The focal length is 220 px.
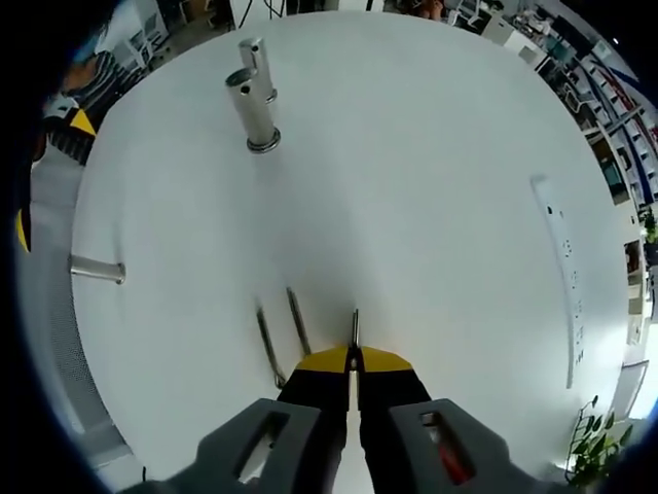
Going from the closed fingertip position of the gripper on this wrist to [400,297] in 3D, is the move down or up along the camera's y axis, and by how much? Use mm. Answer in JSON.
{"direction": "up", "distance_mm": 34}

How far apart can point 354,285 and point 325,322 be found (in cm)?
2.8

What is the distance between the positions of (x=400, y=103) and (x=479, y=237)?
0.138 m

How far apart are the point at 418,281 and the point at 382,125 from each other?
12.6 cm

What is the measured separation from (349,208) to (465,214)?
3.53 inches

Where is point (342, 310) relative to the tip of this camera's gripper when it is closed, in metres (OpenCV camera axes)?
(-0.004, -0.028, 0.002)

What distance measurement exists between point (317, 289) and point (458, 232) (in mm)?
107

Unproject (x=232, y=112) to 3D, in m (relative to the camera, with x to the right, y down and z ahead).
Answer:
(-0.099, -0.126, 0.148)

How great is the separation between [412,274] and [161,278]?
0.178 meters

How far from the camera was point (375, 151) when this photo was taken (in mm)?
150

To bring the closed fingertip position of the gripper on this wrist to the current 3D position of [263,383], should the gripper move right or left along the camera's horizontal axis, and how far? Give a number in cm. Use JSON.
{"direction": "left", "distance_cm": 5.4}

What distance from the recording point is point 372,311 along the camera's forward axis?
0.423 feet

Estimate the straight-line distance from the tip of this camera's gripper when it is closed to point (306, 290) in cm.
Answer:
4.7

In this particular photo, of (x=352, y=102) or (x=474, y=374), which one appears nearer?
(x=474, y=374)

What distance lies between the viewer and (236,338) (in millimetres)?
118

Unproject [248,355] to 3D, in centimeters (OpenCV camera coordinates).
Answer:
(-5.9, 6.4, 11.7)

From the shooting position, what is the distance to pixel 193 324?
4.58 inches

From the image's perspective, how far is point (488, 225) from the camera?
14.8cm

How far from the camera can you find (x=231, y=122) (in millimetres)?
146

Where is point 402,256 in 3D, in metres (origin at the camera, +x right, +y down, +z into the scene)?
(0.038, 0.002, 0.137)

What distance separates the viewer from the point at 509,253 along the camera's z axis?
0.146m

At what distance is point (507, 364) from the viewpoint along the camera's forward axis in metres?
0.129

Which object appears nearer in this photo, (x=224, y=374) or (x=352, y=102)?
(x=224, y=374)

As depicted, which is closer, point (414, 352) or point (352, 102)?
point (414, 352)

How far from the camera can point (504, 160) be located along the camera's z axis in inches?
6.51
